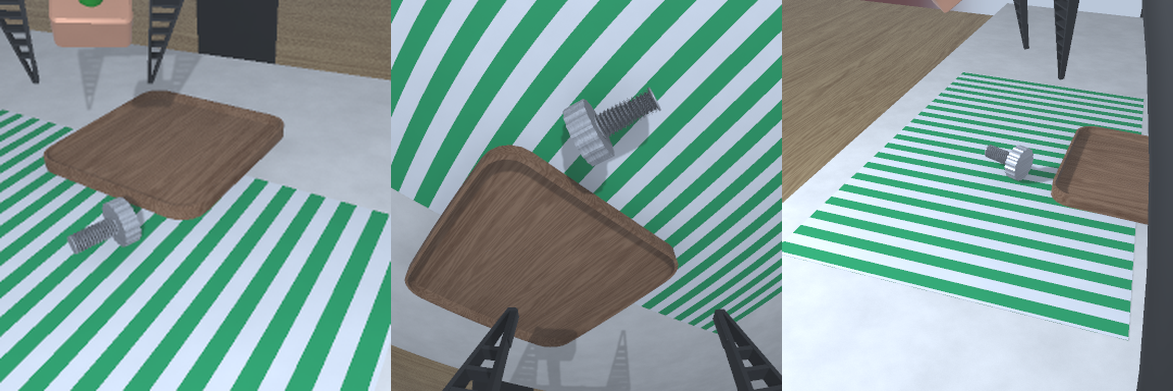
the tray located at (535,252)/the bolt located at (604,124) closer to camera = the bolt
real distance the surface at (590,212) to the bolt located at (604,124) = 108mm
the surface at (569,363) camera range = 535mm
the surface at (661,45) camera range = 227mm
